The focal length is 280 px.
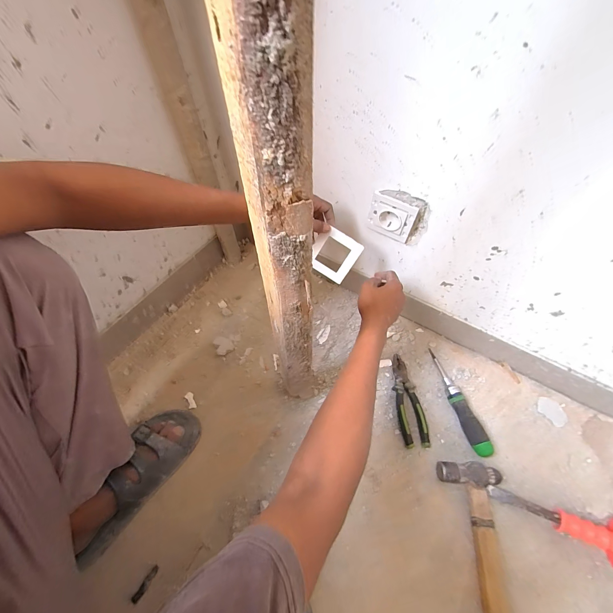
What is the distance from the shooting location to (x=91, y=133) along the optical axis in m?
0.424

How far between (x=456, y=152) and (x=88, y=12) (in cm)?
51.9

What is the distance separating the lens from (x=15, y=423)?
0.891ft

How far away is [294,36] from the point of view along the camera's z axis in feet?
0.451

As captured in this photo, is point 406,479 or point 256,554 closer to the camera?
point 256,554

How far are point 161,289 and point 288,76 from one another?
0.636 meters

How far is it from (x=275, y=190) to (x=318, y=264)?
34.1 cm

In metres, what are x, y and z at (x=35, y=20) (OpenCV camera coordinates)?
(-0.323, -0.341, 0.333)

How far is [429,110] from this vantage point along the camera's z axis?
363 mm

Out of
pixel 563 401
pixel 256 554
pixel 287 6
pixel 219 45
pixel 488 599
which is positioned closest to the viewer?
pixel 287 6

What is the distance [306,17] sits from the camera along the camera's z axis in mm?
134

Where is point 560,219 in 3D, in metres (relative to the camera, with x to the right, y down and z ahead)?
(0.336, -0.115, 0.370)

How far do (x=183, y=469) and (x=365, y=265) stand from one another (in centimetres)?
56.8

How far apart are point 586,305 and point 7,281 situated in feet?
2.360

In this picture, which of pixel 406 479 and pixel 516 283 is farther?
pixel 406 479

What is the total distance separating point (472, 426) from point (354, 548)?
0.309 metres

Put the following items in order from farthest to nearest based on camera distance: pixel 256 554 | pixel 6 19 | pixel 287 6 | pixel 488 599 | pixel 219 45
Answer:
pixel 488 599
pixel 6 19
pixel 256 554
pixel 219 45
pixel 287 6

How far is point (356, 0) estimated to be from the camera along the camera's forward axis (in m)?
0.329

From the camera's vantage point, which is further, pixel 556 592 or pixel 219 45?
pixel 556 592

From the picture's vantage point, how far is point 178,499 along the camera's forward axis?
1.698 ft

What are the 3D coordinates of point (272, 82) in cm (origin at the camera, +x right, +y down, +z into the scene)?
(-1.9, -12.2, 15.2)

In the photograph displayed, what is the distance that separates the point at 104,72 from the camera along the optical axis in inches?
16.03

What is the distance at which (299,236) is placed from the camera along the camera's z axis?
0.797 ft
